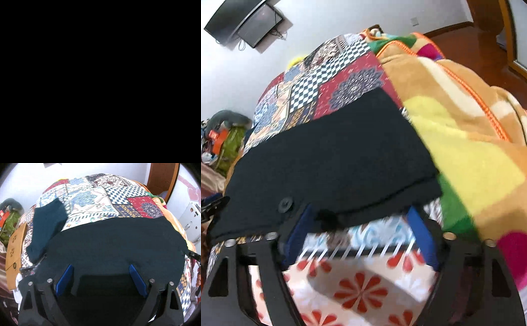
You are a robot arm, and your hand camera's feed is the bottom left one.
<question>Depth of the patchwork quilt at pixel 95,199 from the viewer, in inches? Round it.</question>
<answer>approximately 10 inches</answer>
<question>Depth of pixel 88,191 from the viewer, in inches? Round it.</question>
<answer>approximately 11 inches</answer>
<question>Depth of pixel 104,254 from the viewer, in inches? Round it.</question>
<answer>approximately 5 inches</answer>
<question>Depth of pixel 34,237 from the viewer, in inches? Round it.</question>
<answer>approximately 10 inches</answer>
